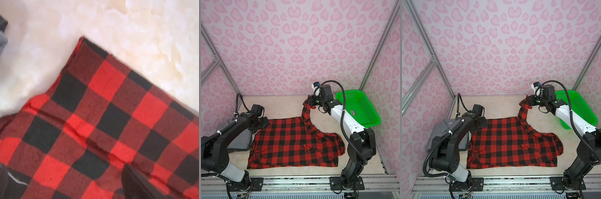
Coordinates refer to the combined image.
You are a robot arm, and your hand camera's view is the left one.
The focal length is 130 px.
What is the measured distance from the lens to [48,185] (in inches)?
6.47

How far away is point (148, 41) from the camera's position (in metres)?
0.201

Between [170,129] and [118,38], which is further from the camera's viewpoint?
[170,129]

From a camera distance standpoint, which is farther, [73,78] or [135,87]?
[135,87]

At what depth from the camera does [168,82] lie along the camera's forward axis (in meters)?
0.223

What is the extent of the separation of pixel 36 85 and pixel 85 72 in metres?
0.065

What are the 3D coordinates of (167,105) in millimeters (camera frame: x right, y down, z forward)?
(94, 8, 222)

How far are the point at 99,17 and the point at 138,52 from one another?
7.0 cm

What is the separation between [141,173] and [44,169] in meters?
0.149

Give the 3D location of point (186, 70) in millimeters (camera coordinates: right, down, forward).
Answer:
(122, -40, 232)

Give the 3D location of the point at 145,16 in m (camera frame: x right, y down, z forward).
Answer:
(0.057, -0.104, 0.194)

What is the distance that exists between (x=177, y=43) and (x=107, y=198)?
9.19 inches

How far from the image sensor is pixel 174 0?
208 millimetres

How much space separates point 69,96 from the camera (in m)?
0.161

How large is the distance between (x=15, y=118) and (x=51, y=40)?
10.2cm

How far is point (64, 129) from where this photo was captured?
161 millimetres

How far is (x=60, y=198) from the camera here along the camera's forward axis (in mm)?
174

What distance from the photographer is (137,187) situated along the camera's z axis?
83mm

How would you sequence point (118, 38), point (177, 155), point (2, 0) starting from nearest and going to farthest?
point (2, 0)
point (118, 38)
point (177, 155)

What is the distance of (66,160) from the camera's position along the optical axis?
169 mm

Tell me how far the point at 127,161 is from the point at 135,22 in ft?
0.611

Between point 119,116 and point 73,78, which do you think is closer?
point 73,78

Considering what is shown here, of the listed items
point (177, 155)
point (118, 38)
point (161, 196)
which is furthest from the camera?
point (177, 155)
